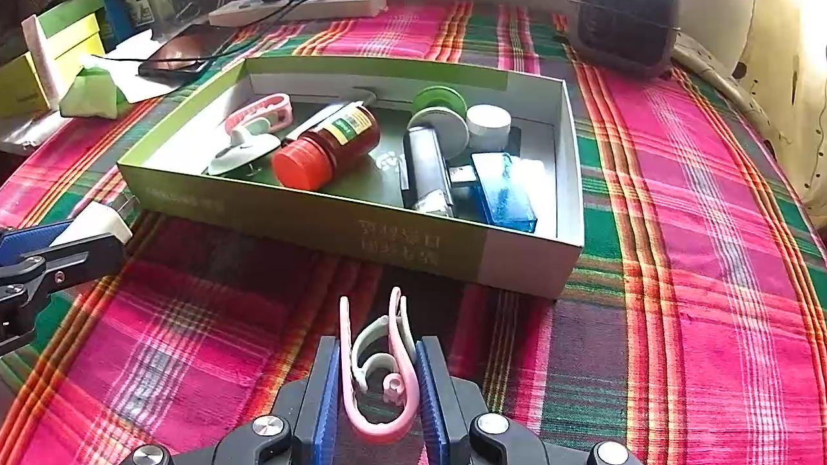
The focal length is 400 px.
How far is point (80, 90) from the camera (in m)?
0.299
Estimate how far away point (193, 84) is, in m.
0.345
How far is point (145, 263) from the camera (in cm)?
19.1
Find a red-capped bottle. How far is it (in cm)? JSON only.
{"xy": [335, 146], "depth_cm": 19.7}
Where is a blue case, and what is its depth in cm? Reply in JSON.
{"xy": [504, 199], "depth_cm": 17.6}
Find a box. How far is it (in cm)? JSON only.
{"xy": [356, 216], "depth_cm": 16.0}
